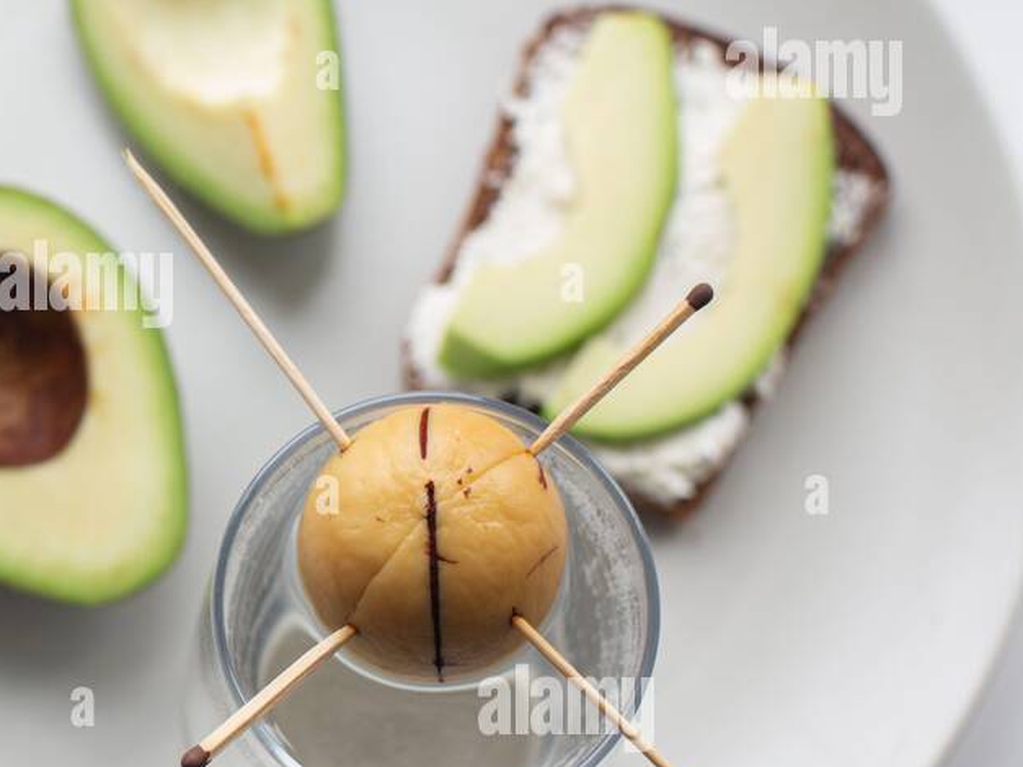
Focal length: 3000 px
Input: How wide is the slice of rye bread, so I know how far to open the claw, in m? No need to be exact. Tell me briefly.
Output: Something like 0.07 m.
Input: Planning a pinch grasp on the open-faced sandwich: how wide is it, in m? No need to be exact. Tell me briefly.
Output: About 0.07 m, judging by the image.
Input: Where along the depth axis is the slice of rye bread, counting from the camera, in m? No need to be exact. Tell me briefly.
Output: 0.52 m or so.
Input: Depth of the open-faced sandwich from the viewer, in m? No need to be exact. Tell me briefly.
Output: Depth: 0.52 m.
